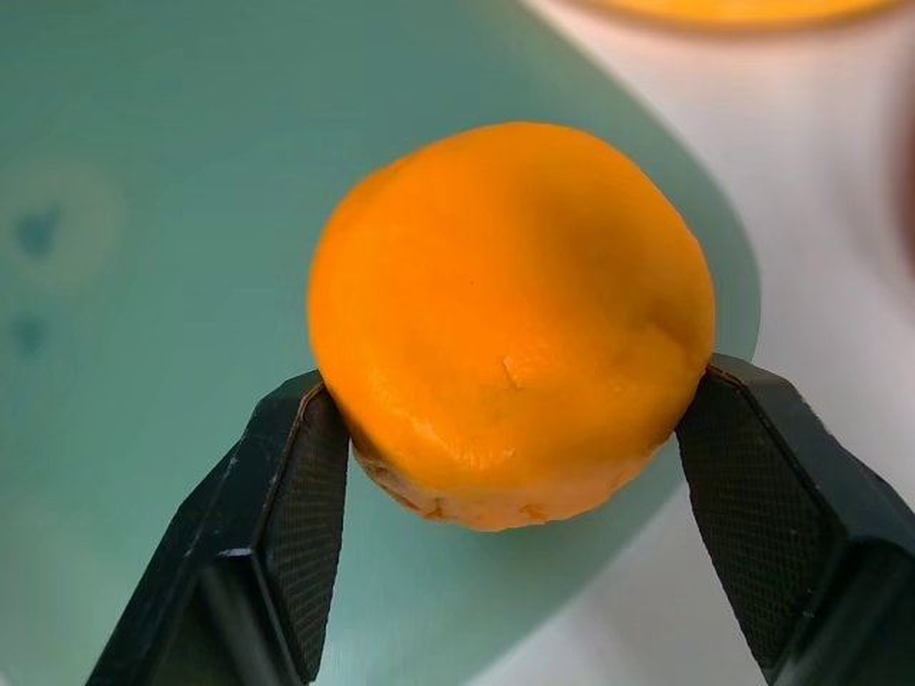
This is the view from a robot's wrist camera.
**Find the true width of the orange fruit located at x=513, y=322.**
2.3 in

